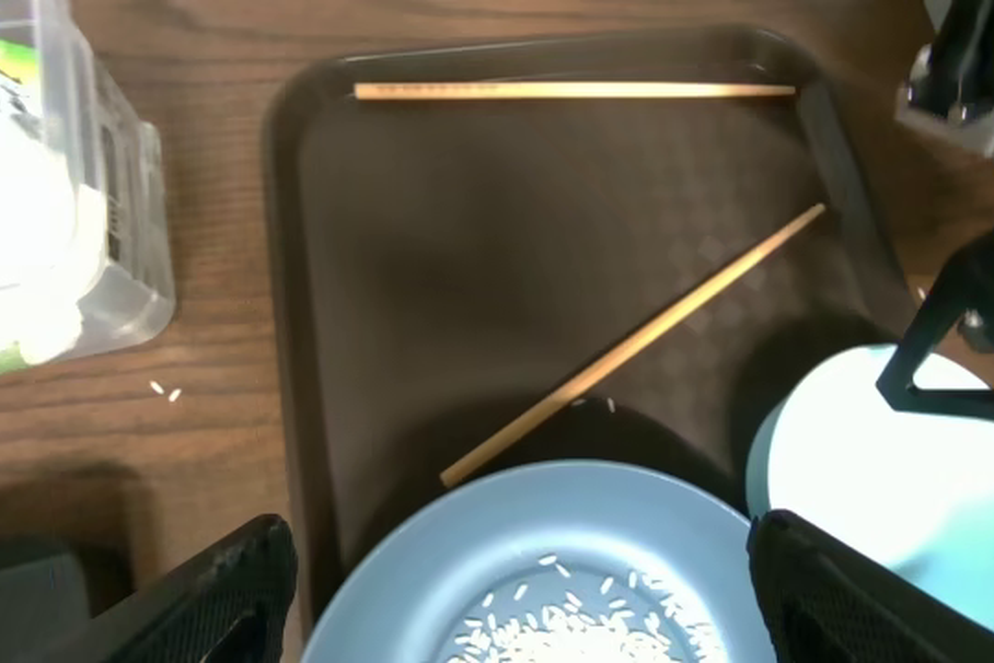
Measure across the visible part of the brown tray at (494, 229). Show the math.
Real size ≈ 31.4 cm
Edges: (280, 343), (901, 277)
Apparent size = √((901 − 280)² + (343 − 277)²) = 624 px
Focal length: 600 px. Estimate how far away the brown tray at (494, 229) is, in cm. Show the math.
Depth = focal length × real size / apparent size = 600 × 31.4 / 624 = 30.2 cm
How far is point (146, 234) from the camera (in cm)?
24.6
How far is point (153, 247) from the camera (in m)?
0.254
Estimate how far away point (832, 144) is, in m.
0.332
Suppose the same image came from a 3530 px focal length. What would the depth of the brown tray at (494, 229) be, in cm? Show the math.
Depth = focal length × real size / apparent size = 3530 × 31.4 / 624 = 177.6 cm
